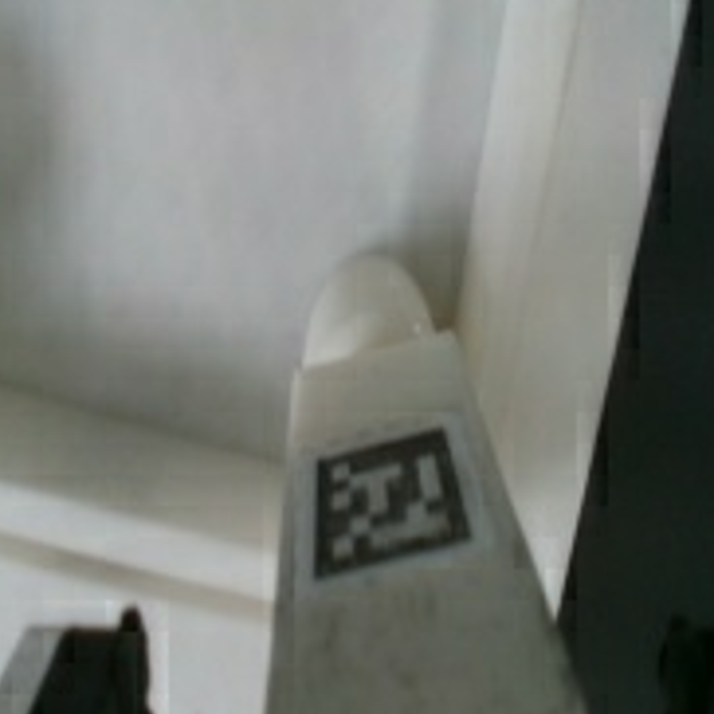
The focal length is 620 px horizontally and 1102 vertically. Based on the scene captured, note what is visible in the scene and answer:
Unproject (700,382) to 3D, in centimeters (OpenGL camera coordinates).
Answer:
(9.0, -0.4, -16.2)

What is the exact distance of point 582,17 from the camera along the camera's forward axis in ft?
0.373

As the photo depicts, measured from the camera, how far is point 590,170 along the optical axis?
0.120m

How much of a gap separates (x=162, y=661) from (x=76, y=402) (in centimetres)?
4.1

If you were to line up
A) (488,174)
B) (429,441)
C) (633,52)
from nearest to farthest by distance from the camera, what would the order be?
(429,441) → (633,52) → (488,174)

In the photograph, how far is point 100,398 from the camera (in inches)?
5.84

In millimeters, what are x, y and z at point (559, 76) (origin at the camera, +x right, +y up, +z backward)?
(38, 30, -116)

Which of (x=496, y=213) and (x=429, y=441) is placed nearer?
(x=429, y=441)

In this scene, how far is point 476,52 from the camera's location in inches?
5.42

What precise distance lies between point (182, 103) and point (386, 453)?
7.3cm

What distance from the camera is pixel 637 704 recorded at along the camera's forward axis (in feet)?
0.596

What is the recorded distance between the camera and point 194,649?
13.6cm

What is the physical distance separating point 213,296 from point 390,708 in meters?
0.096

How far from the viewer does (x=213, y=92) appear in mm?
136

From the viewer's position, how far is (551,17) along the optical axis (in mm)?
114

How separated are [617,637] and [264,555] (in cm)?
10.5

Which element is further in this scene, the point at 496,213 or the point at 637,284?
the point at 637,284

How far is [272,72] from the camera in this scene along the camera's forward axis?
0.136 m

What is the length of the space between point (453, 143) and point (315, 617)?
88 millimetres

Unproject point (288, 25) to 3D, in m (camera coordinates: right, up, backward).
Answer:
(-0.015, 0.040, -0.134)

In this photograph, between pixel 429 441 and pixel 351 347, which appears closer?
pixel 429 441

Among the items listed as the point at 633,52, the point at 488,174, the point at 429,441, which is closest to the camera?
the point at 429,441

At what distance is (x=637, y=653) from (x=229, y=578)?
0.118 metres
